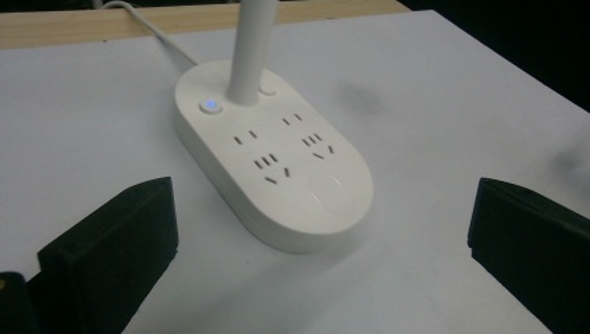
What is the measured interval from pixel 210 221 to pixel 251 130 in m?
0.069

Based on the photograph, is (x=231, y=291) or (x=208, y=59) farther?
(x=208, y=59)

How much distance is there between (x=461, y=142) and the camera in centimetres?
33.2

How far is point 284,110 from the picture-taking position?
23.8 cm

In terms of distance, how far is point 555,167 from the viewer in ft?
1.153

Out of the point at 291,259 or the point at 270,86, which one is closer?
the point at 291,259

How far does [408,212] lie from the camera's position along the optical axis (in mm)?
247

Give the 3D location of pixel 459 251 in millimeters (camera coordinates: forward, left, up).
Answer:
(235, -131, -67)

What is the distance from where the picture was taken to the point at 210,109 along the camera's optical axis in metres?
0.214

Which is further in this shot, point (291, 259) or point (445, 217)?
point (445, 217)

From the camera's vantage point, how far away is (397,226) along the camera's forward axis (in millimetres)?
234

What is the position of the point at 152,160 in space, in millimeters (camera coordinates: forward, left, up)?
(213, 100, 4)

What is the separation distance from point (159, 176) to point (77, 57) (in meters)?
0.145

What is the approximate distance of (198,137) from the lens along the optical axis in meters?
0.202

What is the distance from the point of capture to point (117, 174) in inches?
7.84

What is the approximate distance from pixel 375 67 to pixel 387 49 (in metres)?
0.066
